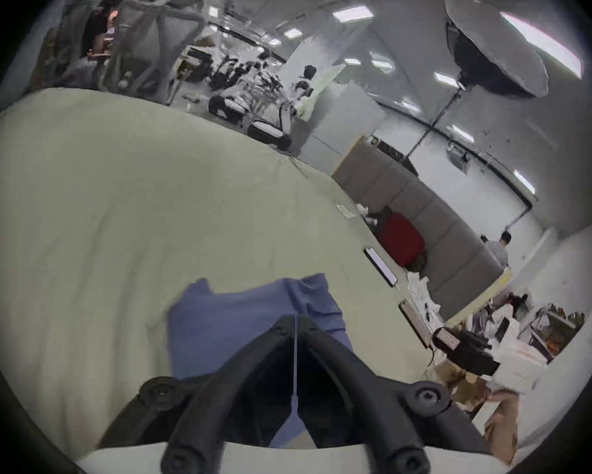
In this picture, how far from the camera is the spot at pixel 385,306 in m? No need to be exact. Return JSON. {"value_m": 0.44}
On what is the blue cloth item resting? The blue cloth item is resting on a surface covered with pale green fabric.
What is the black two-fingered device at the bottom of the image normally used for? It is a gripper, which is normally used for grasping and moving objects.
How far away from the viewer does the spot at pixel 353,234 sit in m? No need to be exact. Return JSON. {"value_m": 0.67}
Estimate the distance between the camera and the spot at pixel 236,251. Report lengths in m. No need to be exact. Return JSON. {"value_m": 0.29}
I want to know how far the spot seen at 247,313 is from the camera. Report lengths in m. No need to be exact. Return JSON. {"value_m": 0.21}
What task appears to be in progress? Handling or folding a cloth item
